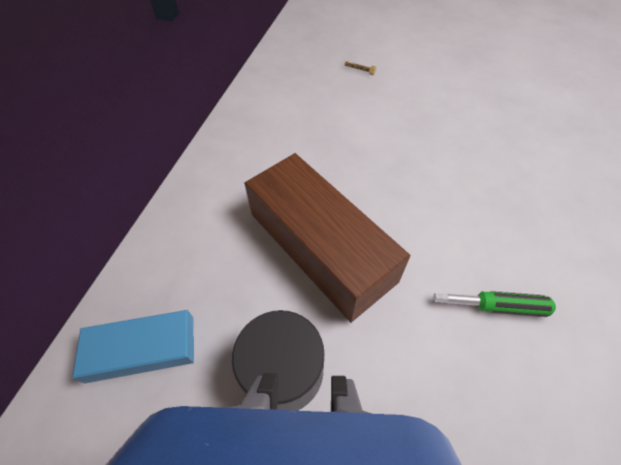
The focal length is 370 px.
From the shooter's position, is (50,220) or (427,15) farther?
(50,220)

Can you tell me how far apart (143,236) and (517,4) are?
0.609 metres

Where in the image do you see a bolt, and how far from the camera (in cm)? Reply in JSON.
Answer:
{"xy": [362, 67], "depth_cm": 45.7}

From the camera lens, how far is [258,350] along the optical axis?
0.232m

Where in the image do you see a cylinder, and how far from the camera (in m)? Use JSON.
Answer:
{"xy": [281, 355], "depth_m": 0.230}

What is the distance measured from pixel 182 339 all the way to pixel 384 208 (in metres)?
0.204

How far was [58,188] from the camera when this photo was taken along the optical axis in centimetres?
157.7

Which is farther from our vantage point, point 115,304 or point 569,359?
point 115,304

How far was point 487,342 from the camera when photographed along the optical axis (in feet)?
0.903

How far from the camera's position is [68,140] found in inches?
68.40

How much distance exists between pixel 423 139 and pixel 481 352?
224 millimetres

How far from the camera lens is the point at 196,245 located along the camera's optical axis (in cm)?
32.5

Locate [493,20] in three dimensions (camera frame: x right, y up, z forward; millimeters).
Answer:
(258, 299, 525)

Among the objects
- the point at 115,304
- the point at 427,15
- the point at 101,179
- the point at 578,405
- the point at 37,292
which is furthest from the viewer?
the point at 101,179

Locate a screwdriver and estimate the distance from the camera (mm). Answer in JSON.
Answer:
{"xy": [504, 302], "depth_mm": 276}

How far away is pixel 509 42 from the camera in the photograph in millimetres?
495

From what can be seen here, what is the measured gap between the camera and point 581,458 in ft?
0.769

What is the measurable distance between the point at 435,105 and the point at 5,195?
181.8 centimetres

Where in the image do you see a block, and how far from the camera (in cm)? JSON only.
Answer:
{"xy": [326, 235], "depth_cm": 27.3}

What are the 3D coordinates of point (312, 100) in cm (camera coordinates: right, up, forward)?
(0.3, 15.4, 43.3)

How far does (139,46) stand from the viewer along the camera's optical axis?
2.168m
